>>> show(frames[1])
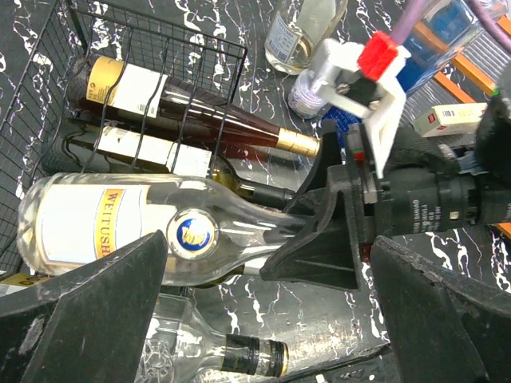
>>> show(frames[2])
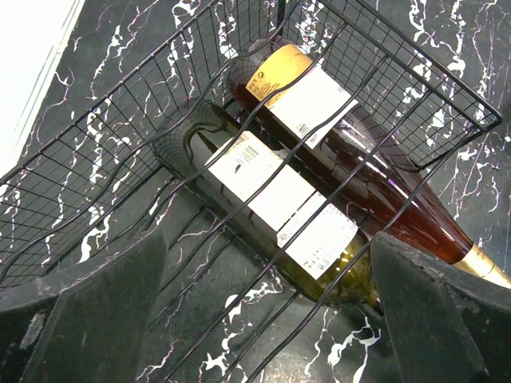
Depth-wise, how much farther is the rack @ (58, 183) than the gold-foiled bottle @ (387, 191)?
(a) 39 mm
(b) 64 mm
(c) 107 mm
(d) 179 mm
b
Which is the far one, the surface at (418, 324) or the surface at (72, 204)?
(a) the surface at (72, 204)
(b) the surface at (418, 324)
a
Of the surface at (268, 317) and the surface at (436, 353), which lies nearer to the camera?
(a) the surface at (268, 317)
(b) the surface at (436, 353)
b
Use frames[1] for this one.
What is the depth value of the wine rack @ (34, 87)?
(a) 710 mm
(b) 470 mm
b
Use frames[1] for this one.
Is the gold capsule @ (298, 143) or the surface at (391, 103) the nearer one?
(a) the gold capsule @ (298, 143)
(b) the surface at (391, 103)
b
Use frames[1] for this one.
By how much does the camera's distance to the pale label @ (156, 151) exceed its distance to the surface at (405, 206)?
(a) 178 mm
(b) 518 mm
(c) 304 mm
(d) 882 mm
a
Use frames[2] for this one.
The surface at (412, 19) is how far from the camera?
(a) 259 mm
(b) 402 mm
b
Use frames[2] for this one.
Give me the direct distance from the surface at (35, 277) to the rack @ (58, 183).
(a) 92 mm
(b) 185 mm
a
